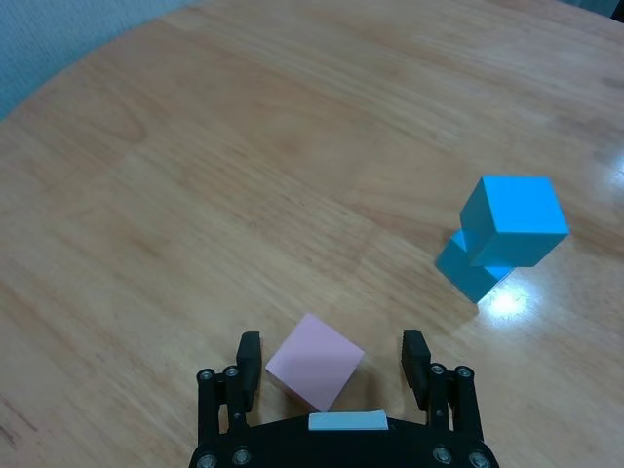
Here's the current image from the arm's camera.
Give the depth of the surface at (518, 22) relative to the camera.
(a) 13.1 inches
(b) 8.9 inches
a
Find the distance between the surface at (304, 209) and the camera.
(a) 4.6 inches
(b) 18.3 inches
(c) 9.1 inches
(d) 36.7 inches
c
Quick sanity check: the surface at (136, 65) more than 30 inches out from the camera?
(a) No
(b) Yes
a
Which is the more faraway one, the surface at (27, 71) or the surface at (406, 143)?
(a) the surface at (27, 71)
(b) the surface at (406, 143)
a
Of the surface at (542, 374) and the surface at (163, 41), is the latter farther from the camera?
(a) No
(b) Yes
b
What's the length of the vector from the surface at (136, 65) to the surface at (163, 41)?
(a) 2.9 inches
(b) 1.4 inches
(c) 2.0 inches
b
